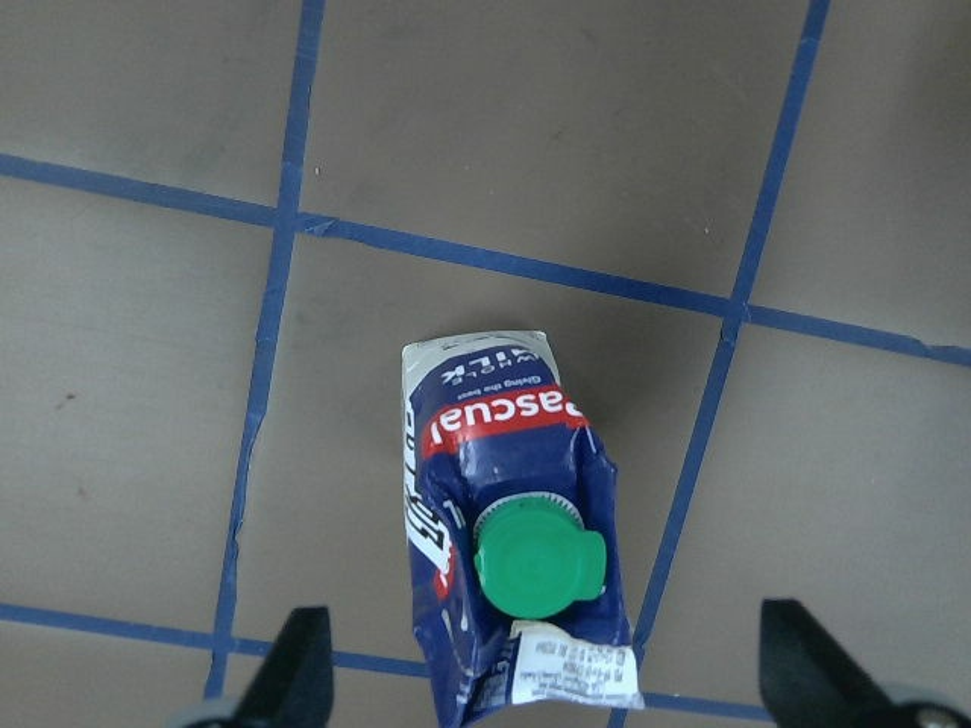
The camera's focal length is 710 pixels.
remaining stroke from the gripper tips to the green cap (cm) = 3
